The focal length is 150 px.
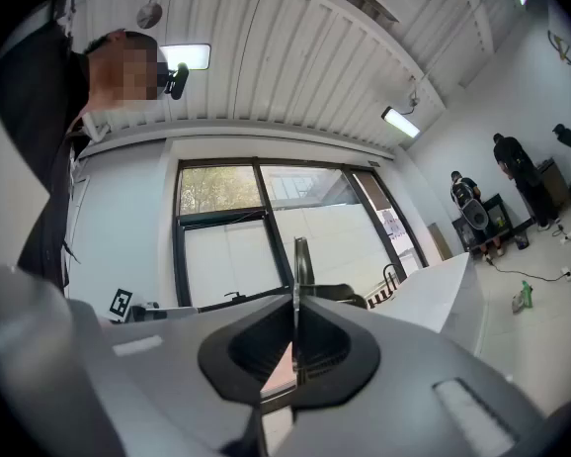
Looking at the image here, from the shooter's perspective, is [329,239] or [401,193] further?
[401,193]

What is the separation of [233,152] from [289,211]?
1037 mm

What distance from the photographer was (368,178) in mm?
2591

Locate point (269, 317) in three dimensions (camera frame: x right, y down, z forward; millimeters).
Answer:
(-9, 48, 75)

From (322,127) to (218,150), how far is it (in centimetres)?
154.8

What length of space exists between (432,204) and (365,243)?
71.74 inches

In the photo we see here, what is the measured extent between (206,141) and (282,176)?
40.67 inches

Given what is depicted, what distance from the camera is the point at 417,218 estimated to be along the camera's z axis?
2108 millimetres

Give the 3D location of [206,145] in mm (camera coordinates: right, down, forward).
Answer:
(-934, -951, 1513)

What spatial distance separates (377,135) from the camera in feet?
7.461

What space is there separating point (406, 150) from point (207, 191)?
3.945 metres

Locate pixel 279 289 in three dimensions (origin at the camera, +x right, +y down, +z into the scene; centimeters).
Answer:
(-6.2, 55.0, 130.8)

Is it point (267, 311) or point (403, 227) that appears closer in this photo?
point (267, 311)

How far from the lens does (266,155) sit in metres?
1.932

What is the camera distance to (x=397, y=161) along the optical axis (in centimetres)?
260.3

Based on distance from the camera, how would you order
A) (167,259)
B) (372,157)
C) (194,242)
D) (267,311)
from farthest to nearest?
(372,157) > (194,242) > (167,259) > (267,311)

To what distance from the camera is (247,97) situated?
1.336m

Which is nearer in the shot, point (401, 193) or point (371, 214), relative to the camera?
point (371, 214)

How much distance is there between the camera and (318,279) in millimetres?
1487

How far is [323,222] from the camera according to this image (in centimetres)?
183.6

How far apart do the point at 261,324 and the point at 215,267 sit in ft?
4.453

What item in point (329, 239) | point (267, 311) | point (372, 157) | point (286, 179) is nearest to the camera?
point (267, 311)

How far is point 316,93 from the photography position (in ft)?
4.787
